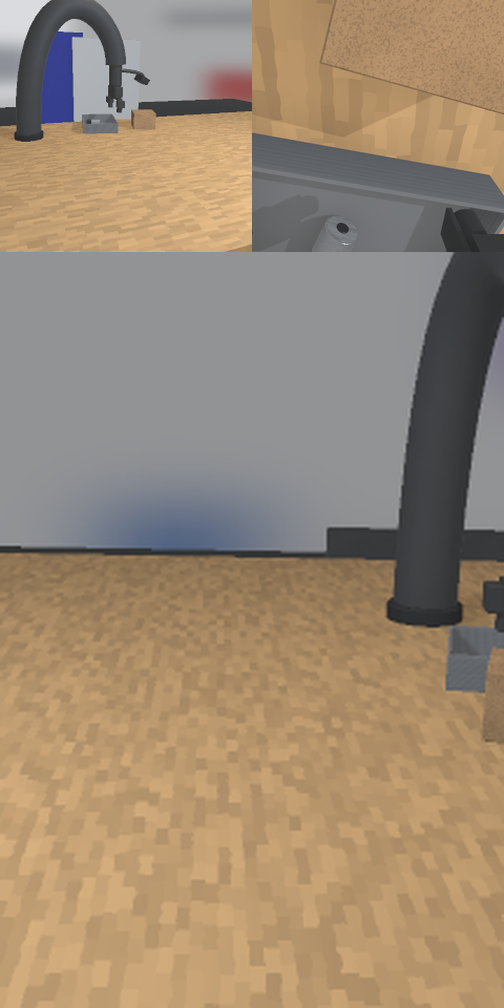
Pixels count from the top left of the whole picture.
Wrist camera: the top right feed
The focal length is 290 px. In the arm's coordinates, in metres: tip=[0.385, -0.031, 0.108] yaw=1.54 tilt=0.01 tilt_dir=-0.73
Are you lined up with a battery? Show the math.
Battery: pixel (331, 249)
Where the gripper would land: (346, 149)
Gap right in the picture: about -0.010 m
Gap up in the picture: about -0.065 m
Picture right, in the arm's axes = (cos(yaw), sin(yaw)) = (cos(1.54), sin(1.54)) = (0.031, 1.000)
Picture up, in the arm's axes = (-sin(yaw), cos(yaw)) = (-1.000, 0.031)
Move = gap right * picture right + gap up * picture up = -0.010 * (0.031, 1.000) + (-0.065) * (-1.000, 0.031) = (0.065, -0.012) m
Target = tip + move = (0.385, -0.031) + (0.065, -0.012) = (0.450, -0.043) m
Length of the move = sqrt(0.065^2 + (-0.012)^2) = 0.066 m
Lined up (within 0.02 m)? 0.066 >= 0.02, so no
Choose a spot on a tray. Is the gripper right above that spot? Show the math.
Tray: pixel (383, 221)
Where the gripper would land: (346, 149)
Gap right in the picture: about 0.029 m
Gap up in the picture: about -0.063 m
Picture right, in the arm's axes = (cos(yaw), sin(yaw)) = (cos(1.54), sin(1.54)) = (0.031, 1.000)
Picture up, in the arm's axes = (-sin(yaw), cos(yaw)) = (-1.000, 0.031)
Move = gap right * picture right + gap up * picture up = 0.029 * (0.031, 1.000) + (-0.063) * (-1.000, 0.031) = (0.064, 0.027) m
Target = tip + move = (0.385, -0.031) + (0.064, 0.027) = (0.449, -0.004) m
Length of the move = sqrt(0.064^2 + 0.027^2) = 0.069 m
Lined up (within 0.02 m)? 0.069 >= 0.02, so no
